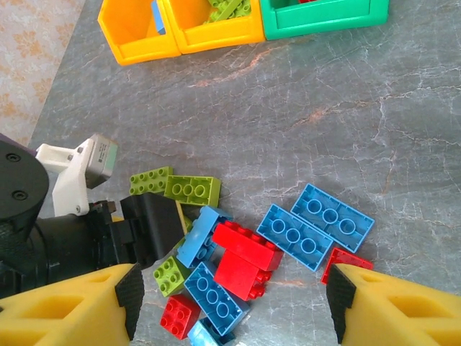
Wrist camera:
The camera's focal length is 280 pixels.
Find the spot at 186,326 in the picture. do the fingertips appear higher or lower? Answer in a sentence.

In the picture, the fingertips appear higher than the spot at 186,326.

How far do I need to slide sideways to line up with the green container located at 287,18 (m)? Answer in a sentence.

The lateral offset of the green container located at 287,18 from the gripper fingertips is 0.056 m right.

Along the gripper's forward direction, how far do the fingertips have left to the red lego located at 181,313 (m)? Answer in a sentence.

The remaining forward travel before the fingers are even with the red lego located at 181,313 is 0.125 m.

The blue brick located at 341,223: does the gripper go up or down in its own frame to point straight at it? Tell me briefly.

Go down.

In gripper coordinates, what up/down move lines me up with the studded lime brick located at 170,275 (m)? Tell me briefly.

Move the gripper 0.159 m down.

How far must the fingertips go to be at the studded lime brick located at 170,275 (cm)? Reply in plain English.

Straight-line range from the fingertips to the studded lime brick located at 170,275: 23.0 cm.

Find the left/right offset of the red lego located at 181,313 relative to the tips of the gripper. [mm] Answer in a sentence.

Relative to the jaws, the side-to-side position of the red lego located at 181,313 is 53 mm left.

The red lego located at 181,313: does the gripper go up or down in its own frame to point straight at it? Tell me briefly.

Move the gripper down.

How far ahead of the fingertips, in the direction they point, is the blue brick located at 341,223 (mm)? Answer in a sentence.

Along the tool axis, the blue brick located at 341,223 sits beyond the tool tip by 128 mm.

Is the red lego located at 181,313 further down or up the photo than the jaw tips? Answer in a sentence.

In the photo, the red lego located at 181,313 appears further down.

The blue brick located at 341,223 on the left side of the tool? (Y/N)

N

